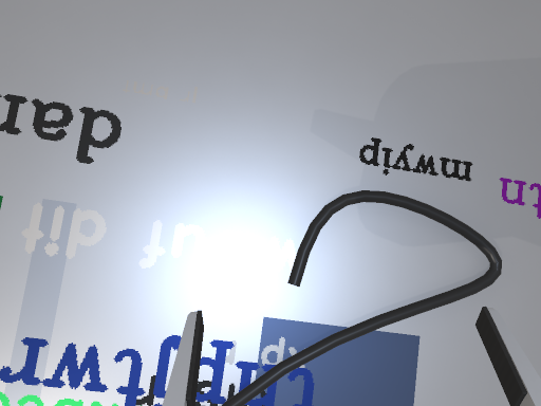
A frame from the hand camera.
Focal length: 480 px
Input: Give the lateral move that would center the gripper on the spot at pixel (x=196, y=161). (Unit: inches)
Output: Left: 2.2 inches
Input: For the spot at pixel (x=106, y=277), what's the left/right correction for the gripper? (Unit: inches)
Output: Left: 3.8 inches
Input: Along the gripper's forward direction, how far do the fingertips have left to the spot at pixel (x=196, y=161)? (Unit: inches)
Output: 4.6 inches
Input: Would moving the gripper 5 inches in its pointing direction leave it still before the spot at pixel (x=106, y=277)? Yes or no?
Output: No
Input: Approach-axis distance from fingertips to the spot at pixel (x=331, y=391), please. (Unit: inches)
Output: 1.7 inches
